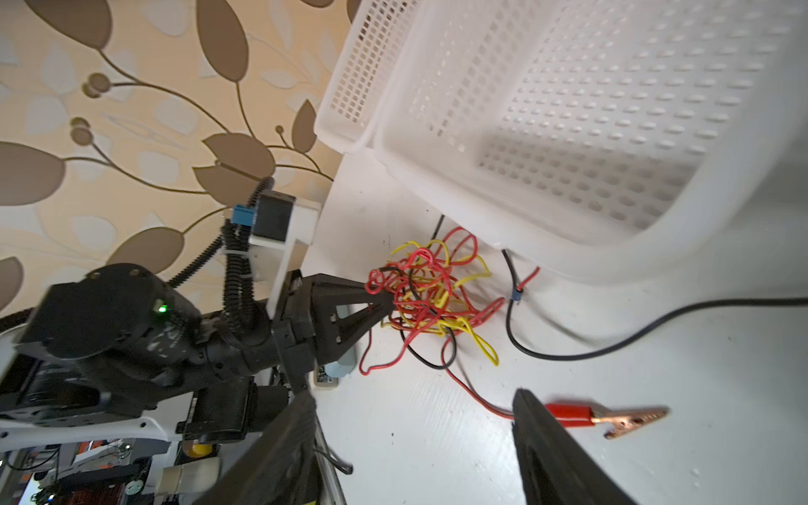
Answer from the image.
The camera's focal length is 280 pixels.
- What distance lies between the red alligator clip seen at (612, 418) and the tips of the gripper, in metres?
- Something like 0.146 m.
